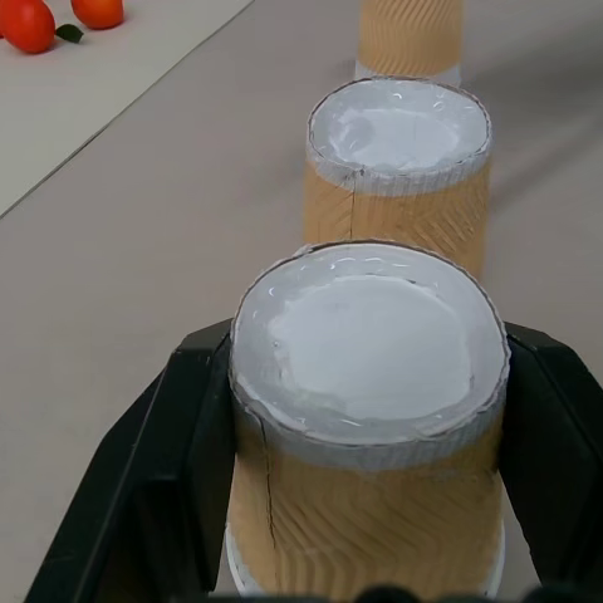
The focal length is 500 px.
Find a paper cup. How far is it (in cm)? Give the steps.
Pixel: (369, 367)
Opposite edges: (236, 419), (500, 422)
Apparent size = sqrt((500 - 236)**2 + (422 - 419)**2) = 264 px
Actual size ~ 4.0 cm
Depth = focal length * actual size / apparent size = 500 * 4.0 / 264 = 7.6 cm
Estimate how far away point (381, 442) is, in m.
0.067
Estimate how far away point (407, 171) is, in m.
0.115
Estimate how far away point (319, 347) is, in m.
0.082
